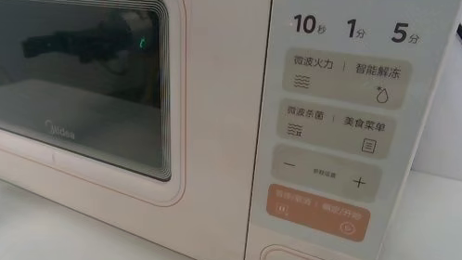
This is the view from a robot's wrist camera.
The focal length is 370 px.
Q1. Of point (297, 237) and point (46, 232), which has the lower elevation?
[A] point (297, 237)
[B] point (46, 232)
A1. [B] point (46, 232)

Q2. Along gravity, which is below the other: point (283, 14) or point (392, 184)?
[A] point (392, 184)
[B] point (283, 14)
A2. [A] point (392, 184)

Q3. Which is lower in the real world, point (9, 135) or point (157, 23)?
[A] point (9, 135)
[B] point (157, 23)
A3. [A] point (9, 135)

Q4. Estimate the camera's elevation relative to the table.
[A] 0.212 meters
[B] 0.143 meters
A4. [A] 0.212 meters

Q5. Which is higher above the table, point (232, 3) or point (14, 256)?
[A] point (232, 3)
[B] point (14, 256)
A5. [A] point (232, 3)

